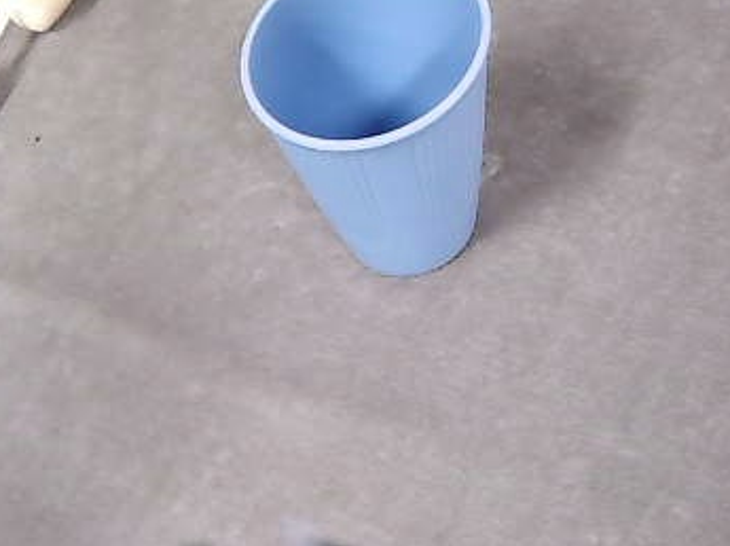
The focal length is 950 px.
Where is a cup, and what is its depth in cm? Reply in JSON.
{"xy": [365, 56], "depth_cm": 36.9}
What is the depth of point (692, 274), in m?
0.364
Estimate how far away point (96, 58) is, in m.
0.502
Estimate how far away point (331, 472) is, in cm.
37.6
